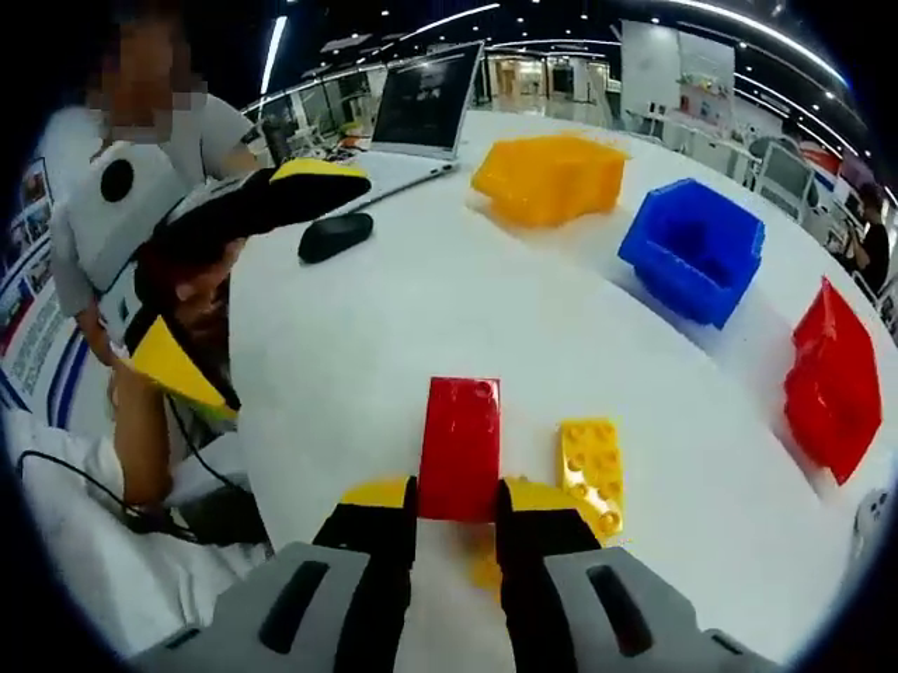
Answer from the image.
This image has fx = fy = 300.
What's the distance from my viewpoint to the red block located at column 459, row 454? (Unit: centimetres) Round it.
approximately 11 cm
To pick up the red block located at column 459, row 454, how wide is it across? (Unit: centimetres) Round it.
approximately 3 cm
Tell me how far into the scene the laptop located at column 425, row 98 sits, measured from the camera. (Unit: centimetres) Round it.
approximately 43 cm
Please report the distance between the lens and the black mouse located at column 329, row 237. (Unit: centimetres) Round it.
approximately 30 cm
